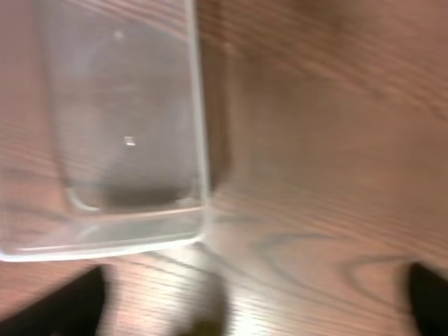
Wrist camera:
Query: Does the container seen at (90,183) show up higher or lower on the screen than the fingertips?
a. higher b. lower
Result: a
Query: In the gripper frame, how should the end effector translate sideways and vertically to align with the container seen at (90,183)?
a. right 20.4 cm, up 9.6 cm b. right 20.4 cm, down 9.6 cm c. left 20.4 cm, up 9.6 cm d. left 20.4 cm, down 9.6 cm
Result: d
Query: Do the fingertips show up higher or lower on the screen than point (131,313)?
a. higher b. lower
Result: a
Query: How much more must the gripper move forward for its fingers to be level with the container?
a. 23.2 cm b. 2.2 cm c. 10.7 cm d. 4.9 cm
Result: a
